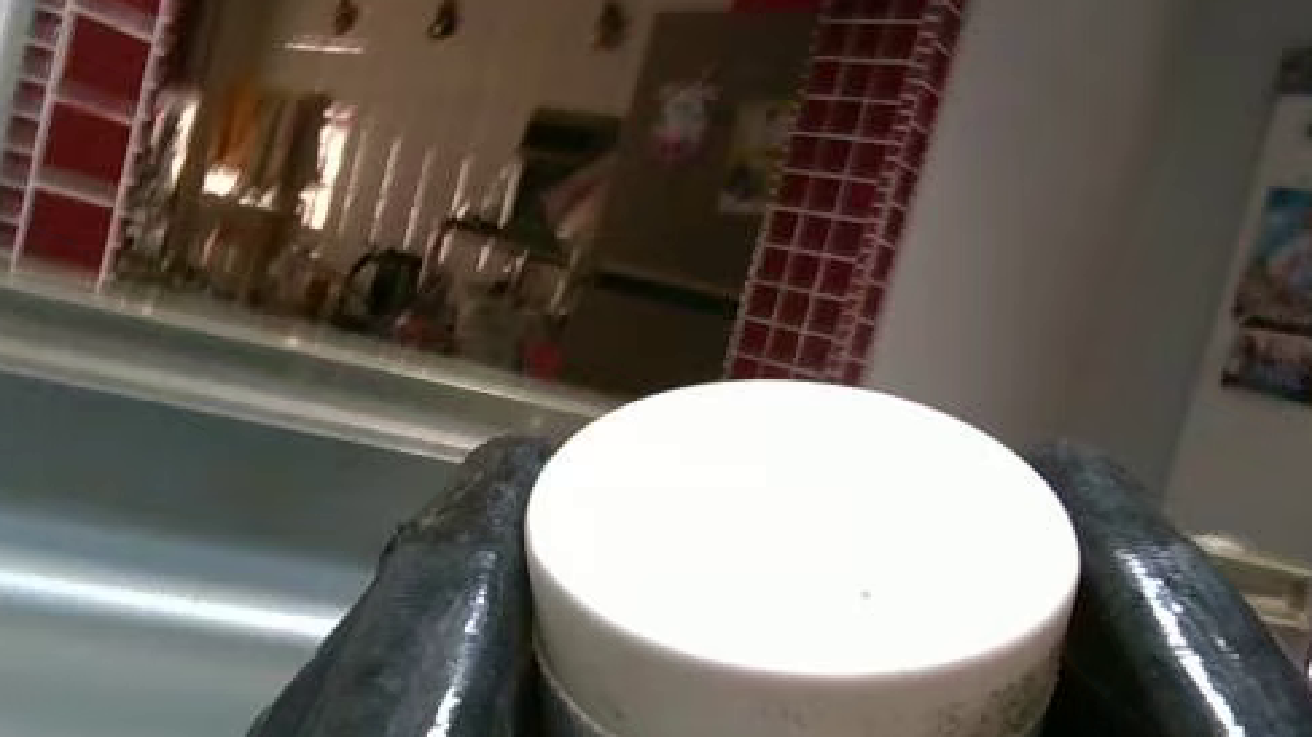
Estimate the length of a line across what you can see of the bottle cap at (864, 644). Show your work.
Actual size ≈ 3.2 cm
Edges: (539, 644), (1057, 644)
Size in pixels = 1057 - 539 = 518 px
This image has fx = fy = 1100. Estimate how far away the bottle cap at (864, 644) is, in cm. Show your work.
Depth = focal length · actual size / size in pixels = 1100 · 3.2 / 518 = 6.8 cm
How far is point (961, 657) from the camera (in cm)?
6.1
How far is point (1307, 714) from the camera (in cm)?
6.2
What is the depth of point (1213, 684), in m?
0.06
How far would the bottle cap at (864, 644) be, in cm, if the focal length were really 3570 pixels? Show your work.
Depth = focal length · actual size / size in pixels = 3570 · 3.2 / 518 = 22.1 cm
